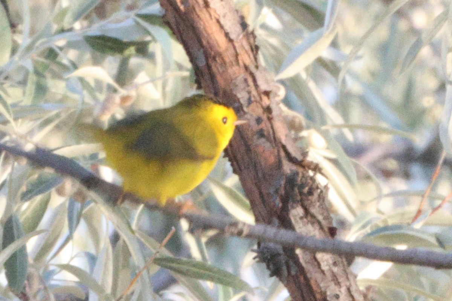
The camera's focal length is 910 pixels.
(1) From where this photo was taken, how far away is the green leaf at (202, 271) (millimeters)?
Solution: Approximately 537 mm.
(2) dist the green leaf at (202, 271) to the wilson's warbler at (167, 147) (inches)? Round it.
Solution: Approximately 3 in.
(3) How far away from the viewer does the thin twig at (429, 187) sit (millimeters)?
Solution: Approximately 562 mm.
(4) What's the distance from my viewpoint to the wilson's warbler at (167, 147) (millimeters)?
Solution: Approximately 562 mm.
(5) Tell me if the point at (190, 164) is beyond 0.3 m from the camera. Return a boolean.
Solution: True
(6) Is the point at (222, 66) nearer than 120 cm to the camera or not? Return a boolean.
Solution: True
